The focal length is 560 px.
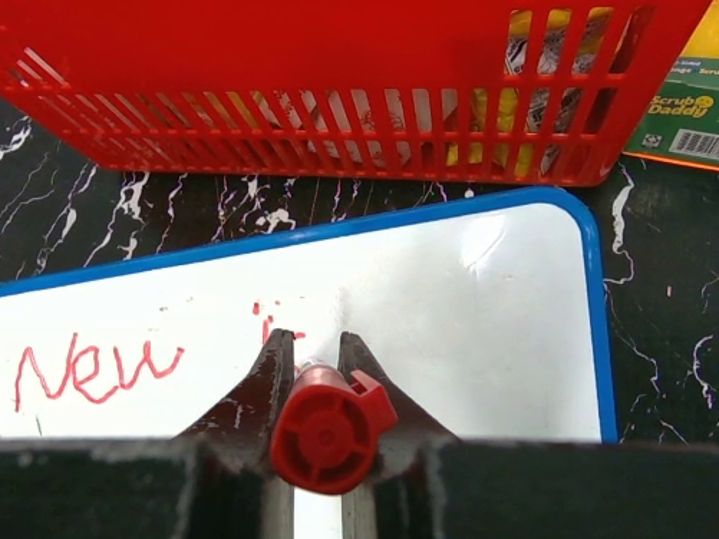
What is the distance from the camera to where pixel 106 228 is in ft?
1.428

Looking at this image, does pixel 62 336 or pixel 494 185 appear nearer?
pixel 62 336

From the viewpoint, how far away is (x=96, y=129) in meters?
0.383

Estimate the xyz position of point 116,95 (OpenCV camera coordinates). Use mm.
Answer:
(-151, -108, 341)

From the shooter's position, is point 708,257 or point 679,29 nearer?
point 679,29

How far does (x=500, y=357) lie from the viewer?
217 millimetres

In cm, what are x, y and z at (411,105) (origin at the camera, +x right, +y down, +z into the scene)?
(2.7, -8.8, 30.3)

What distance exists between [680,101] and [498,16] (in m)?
0.144

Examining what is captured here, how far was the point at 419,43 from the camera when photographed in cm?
25.8

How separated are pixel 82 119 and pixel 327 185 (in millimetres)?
175

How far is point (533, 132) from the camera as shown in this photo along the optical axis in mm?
312

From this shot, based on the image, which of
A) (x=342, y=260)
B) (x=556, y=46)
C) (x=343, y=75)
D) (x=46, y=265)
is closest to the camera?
(x=342, y=260)

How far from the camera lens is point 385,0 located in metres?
0.237

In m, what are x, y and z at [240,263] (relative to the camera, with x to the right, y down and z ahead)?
(-0.047, -0.003, 0.220)

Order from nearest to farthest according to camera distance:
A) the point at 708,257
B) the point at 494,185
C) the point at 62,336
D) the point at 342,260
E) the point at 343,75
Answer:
the point at 342,260 → the point at 62,336 → the point at 343,75 → the point at 708,257 → the point at 494,185

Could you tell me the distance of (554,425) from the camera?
220mm

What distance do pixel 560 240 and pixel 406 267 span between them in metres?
0.056

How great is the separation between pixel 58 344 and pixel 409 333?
0.152 metres

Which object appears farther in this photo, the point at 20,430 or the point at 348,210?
the point at 348,210

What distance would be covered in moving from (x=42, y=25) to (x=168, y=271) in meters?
0.166

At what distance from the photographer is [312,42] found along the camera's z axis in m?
0.267

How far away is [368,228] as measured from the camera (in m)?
0.210

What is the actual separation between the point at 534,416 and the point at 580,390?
20 millimetres
